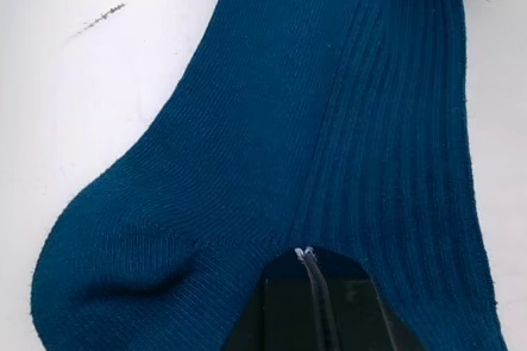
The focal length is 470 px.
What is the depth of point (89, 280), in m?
0.087
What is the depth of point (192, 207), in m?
0.100
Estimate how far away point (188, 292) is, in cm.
9.2
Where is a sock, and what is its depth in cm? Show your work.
Position in the image: (311, 126)
Endpoints: (49, 237), (470, 171)
Span in the image = √((470 − 49)² + (237 − 171)²) = 426 px
Real span ≈ 9.5 cm
Distance from the camera = focal length × real span / span in the image = 470 × 9.5 / 426 = 10.5 cm
